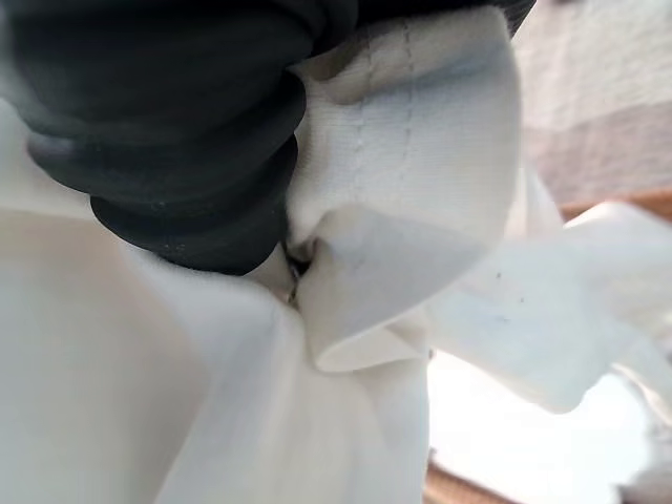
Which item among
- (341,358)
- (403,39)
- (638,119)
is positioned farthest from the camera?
(638,119)

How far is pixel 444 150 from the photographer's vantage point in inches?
2.66

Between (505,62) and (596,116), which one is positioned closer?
(505,62)

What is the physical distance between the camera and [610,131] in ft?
1.594

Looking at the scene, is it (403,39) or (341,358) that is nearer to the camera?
(403,39)

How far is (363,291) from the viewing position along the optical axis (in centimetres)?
7.8

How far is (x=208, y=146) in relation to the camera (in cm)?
5.3

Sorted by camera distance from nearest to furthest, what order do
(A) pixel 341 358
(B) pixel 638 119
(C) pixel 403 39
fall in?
(C) pixel 403 39 → (A) pixel 341 358 → (B) pixel 638 119

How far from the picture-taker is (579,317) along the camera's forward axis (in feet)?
0.485

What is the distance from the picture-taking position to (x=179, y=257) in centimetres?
6.6

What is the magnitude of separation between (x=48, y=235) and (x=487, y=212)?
0.324 feet

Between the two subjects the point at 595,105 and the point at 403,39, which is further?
the point at 595,105

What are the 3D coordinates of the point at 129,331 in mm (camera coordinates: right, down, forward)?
(-45, 14, 76)

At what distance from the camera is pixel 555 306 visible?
0.141 m

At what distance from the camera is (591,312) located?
0.503 ft

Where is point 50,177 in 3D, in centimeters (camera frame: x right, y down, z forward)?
(-5.3, -1.7, 6.3)

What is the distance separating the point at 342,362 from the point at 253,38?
7.0 cm

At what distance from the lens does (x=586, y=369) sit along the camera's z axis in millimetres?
149

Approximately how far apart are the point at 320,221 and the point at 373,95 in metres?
0.028

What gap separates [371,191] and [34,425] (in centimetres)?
8.5

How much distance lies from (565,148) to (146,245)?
25.68 inches

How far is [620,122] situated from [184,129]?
652 mm

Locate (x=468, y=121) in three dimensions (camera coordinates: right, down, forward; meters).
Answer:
(0.029, -0.029, 0.066)
